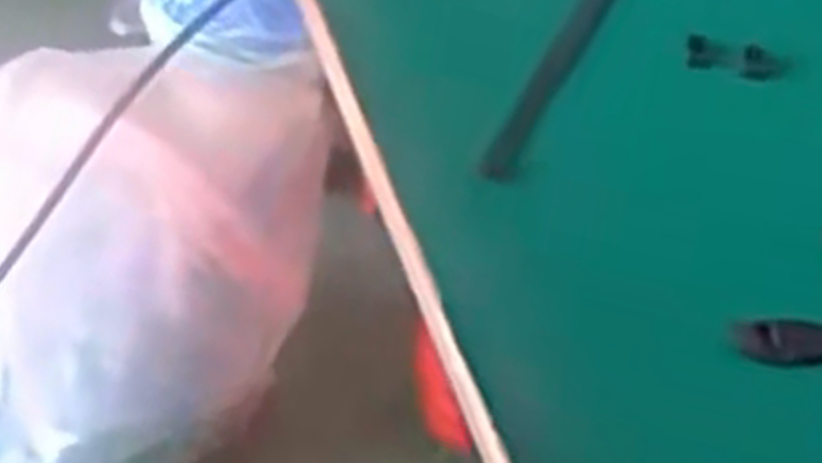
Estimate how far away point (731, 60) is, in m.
0.602
